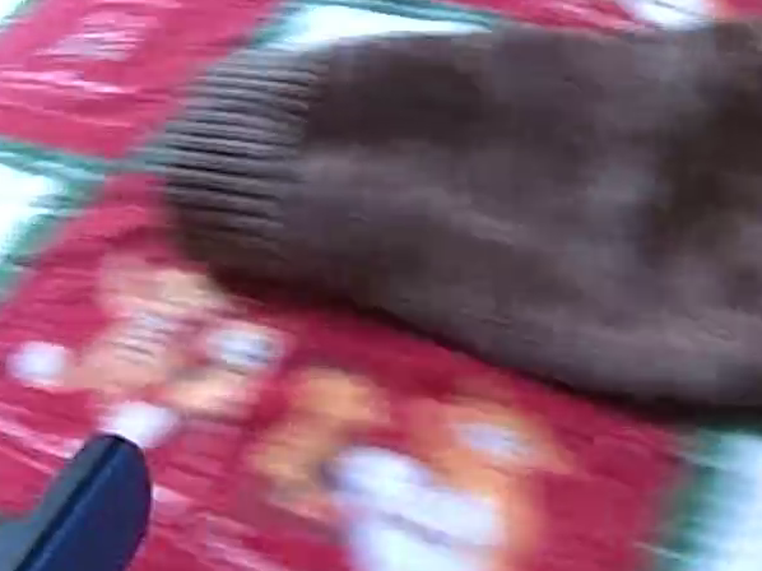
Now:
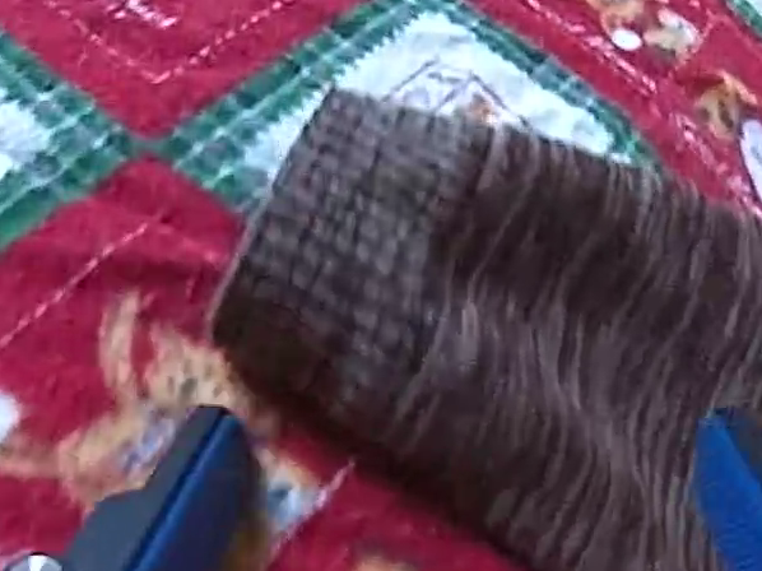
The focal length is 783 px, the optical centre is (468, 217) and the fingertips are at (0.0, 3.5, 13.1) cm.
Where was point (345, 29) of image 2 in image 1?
[253, 44]
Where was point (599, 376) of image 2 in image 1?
[484, 186]
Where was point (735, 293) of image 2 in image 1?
[602, 91]
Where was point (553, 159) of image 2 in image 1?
[402, 50]
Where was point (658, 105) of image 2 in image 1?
out of view
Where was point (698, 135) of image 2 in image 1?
[576, 3]
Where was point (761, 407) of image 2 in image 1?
[661, 173]
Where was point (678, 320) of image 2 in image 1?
[547, 127]
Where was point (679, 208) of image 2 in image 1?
[527, 45]
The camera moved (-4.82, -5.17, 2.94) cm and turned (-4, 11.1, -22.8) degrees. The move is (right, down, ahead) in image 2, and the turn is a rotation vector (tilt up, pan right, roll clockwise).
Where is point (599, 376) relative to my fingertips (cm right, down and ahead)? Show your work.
In image 1: (484, 186)
Lens distortion: small
Without the rotation = (484, 186) rotated by (4, -11.1, 22.8) degrees = (357, 110)
Disparity in y = 110 - 376 = -266 px
Pixels from centre = 110 - 217 = -107 px
Depth = (focal length · move down - pixels from centre · move ahead) / disparity = (783 · (-5.17) - (-107) · 2.94) / (-266) = (-4048.11 - (-314.58)) / (-266) = -3733.53 / (-266) = 14.0 cm
Right of the camera = (x - centre x) · depth / focal length = (599 - 468) · 14.0 / 783 = 2.3 cm
Down from the camera = (y - centre y) · depth / focal length = (376 - 217) · 14.0 / 783 = 2.8 cm
From the fingertips = (right, down, depth) - fingertips = (2.3, 2.8, 14.0) - (0.0, 3.5, 13.1) = (2.3, -0.7, 0.9) cm
Between the fingers? maybe
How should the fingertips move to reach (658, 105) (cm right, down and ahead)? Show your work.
In image 1: out of view, so can't triangulate
Depth by eye ≈ 21.0 cm
Right of the camera = (x - centre x) · depth / focal length = (658 - 468) · 21.0 / 783 = 5.1 cm
Down from the camera = (y - centre y) · depth / focal length = (105 - 217) · 21.0 / 783 = -3.0 cm
From the fingertips = (right, down, depth) - fingertips = (5.1, -3.0, 21.0) - (0.0, 3.5, 13.1) = (5.1, -6.5, 7.9) cm
Between the fingers? no
